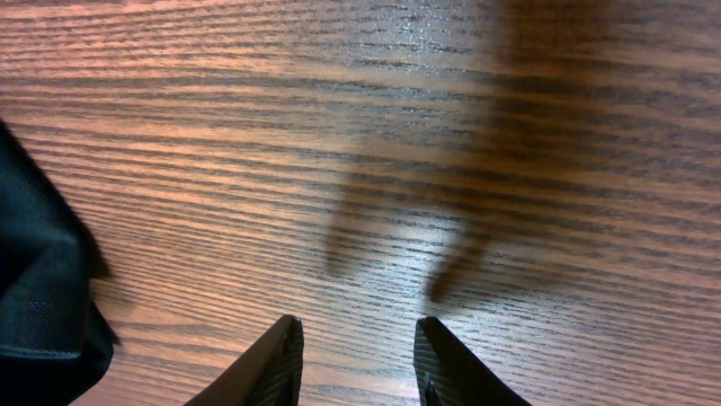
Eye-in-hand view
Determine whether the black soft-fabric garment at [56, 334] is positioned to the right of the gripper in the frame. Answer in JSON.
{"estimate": false}
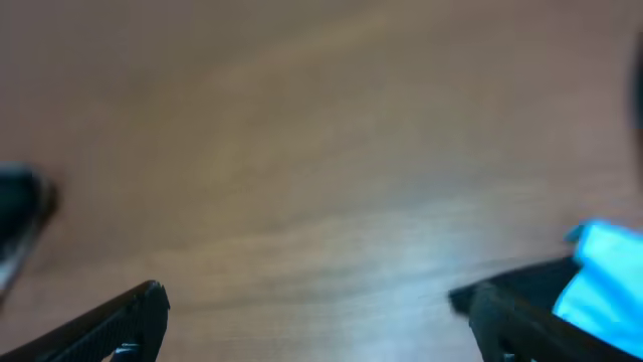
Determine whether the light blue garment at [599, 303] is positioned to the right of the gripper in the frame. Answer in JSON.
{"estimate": true}
